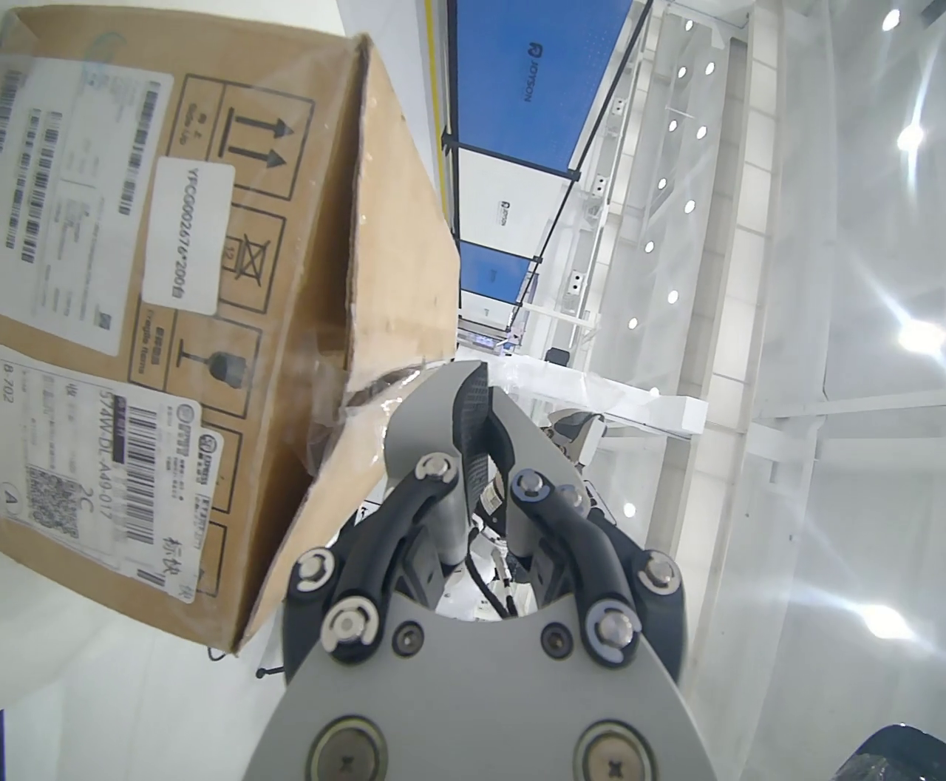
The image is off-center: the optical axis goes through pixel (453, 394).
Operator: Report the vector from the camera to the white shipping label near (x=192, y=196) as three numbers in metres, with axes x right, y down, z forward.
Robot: -0.098, -0.065, 0.112
